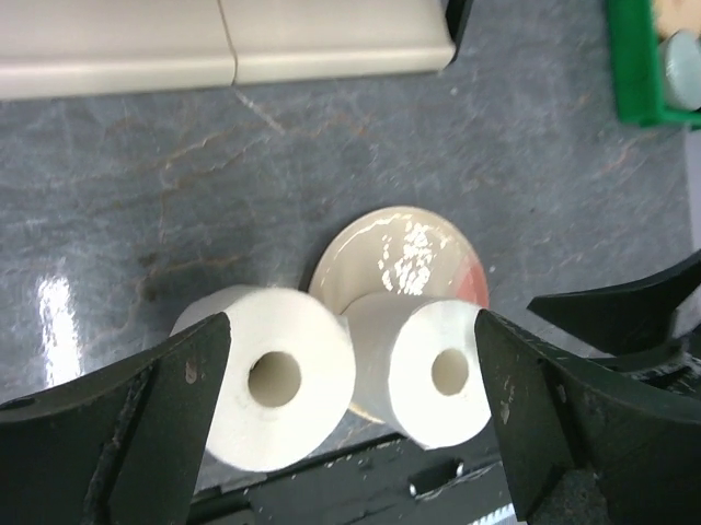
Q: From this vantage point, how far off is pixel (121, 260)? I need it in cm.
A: 31.7
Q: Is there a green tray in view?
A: Yes.
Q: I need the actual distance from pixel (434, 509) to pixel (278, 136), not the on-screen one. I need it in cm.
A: 39.8
